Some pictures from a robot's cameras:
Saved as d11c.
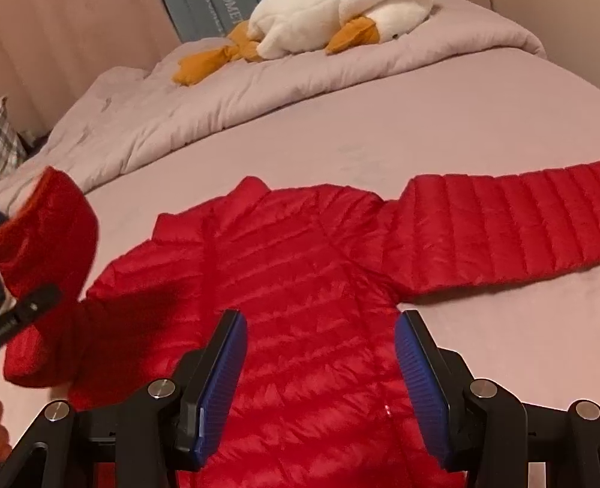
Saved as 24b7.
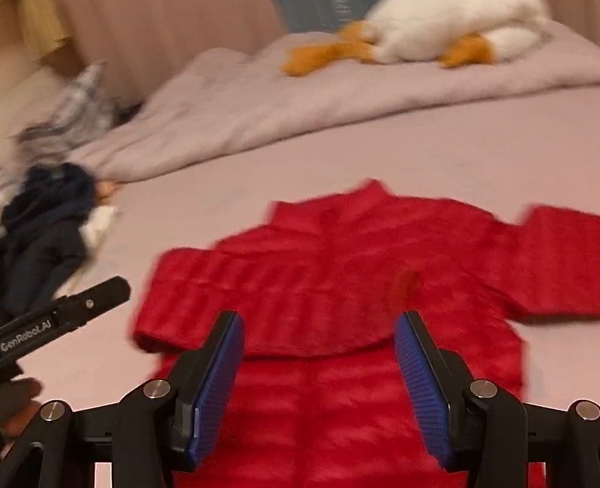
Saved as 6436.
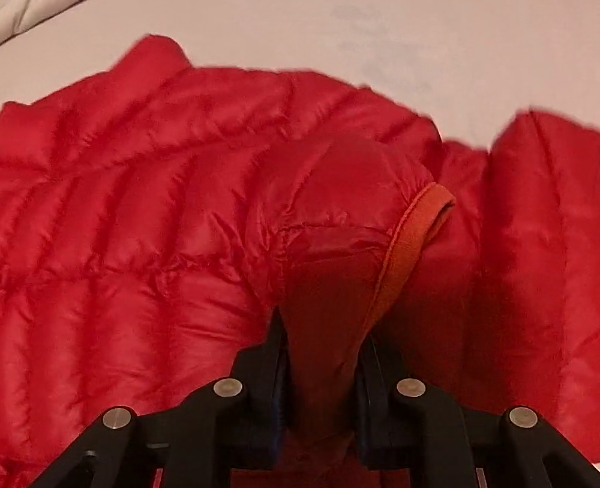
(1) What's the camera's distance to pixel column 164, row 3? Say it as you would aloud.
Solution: thirty-two centimetres
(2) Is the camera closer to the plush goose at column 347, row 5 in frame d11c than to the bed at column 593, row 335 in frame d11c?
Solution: nope
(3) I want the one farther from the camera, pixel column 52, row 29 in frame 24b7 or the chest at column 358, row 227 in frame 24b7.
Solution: pixel column 52, row 29 in frame 24b7
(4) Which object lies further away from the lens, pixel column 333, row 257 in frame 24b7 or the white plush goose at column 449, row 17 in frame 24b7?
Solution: the white plush goose at column 449, row 17 in frame 24b7
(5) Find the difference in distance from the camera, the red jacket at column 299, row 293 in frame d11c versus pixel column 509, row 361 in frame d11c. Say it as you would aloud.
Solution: eleven centimetres
